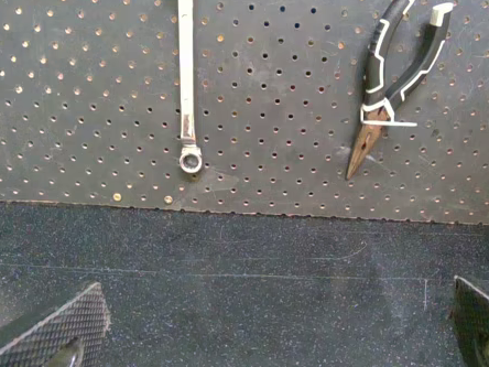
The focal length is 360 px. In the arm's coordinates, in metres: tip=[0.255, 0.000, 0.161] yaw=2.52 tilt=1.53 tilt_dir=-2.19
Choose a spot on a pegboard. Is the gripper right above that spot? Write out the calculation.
Pegboard: pixel (53, 74)
Going straight down, the gripper lands: below the image
Gap right in the image ≈ -0.210 m
Gap up in the image ≈ 0.236 m
Image right, in the arm's axes = (cos(yaw), sin(yaw)) = (cos(2.52), sin(2.52)) = (-0.813, 0.582)
Image up, in the arm's axes = (-sin(yaw), cos(yaw)) = (-0.582, -0.813)
Move = gap right × image right + gap up × image up = -0.210 × (-0.813, 0.582) + 0.236 × (-0.582, -0.813) = (0.033, -0.314) m
Target = tip + move = (0.255, 0.000) + (0.033, -0.314) = (0.288, -0.314) m
Length of the move = √(0.033² + (-0.314)²) = 0.316 m
Lined up (within 0.02 m)? 0.316 ≥ 0.02, so no
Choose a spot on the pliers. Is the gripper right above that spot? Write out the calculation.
Pliers: pixel (383, 98)
Going straight down, the gripper lands: below the image
Gap right in the image ≈ 0.085 m
Gap up in the image ≈ 0.247 m
Image right, in the arm's axes = (cos(yaw), sin(yaw)) = (cos(2.52), sin(2.52)) = (-0.813, 0.582)
Image up, in the arm's axes = (-sin(yaw), cos(yaw)) = (-0.582, -0.813)
Move = gap right × image right + gap up × image up = 0.085 × (-0.813, 0.582) + 0.247 × (-0.582, -0.813) = (-0.213, -0.151) m
Target = tip + move = (0.255, 0.000) + (-0.213, -0.151) = (0.042, -0.151) m
Length of the move = √((-0.213)² + (-0.151)²) = 0.261 m
Lined up (within 0.02 m)? 0.261 ≥ 0.02, so no
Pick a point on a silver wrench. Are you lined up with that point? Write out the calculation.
Silver wrench: pixel (191, 157)
Going straight down, the gripper lands: below the image
Gap right in the image ≈ -0.087 m
Gap up in the image ≈ 0.235 m
Image right, in the arm's axes = (cos(yaw), sin(yaw)) = (cos(2.52), sin(2.52)) = (-0.813, 0.582)
Image up, in the arm's axes = (-sin(yaw), cos(yaw)) = (-0.582, -0.813)
Move = gap right × image right + gap up × image up = -0.087 × (-0.813, 0.582) + 0.235 × (-0.582, -0.813) = (-0.066, -0.242) m
Target = tip + move = (0.255, 0.000) + (-0.066, -0.242) = (0.189, -0.242) m
Length of the move = √((-0.066)² + (-0.242)²) = 0.251 m
Lined up (within 0.02 m)? 0.251 ≥ 0.02, so no
